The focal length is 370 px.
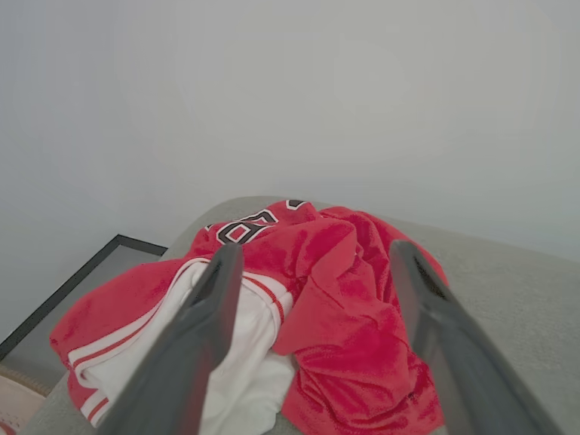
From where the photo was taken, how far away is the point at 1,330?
2.271 ft

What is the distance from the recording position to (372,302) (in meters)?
0.249

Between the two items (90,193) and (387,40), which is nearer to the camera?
(387,40)

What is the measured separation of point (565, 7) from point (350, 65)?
0.240 metres

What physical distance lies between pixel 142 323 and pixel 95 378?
1.66 inches

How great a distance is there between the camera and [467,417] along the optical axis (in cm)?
6.1

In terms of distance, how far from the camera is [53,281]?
2.448 feet

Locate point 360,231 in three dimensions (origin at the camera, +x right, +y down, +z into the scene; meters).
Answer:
(0.067, 0.014, 0.350)

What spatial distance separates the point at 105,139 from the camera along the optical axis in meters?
0.729

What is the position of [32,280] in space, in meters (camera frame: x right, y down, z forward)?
(-0.460, 0.112, 0.697)

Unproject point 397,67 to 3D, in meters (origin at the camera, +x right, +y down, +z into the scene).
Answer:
(0.132, -0.185, 0.441)

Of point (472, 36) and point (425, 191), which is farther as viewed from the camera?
point (425, 191)

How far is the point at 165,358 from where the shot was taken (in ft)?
0.249

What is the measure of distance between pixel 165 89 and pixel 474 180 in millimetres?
495

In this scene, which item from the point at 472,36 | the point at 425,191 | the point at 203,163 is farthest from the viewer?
the point at 203,163

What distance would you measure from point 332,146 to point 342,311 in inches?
14.16

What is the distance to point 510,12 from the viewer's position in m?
0.365

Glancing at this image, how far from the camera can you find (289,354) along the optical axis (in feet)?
0.857

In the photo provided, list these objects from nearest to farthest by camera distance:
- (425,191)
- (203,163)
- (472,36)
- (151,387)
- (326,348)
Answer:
(151,387)
(326,348)
(472,36)
(425,191)
(203,163)

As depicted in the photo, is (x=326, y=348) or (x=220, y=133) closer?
(x=326, y=348)

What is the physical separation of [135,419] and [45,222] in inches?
28.82

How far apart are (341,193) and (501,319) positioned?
32.7cm

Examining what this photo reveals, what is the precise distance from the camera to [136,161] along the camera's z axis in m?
0.745
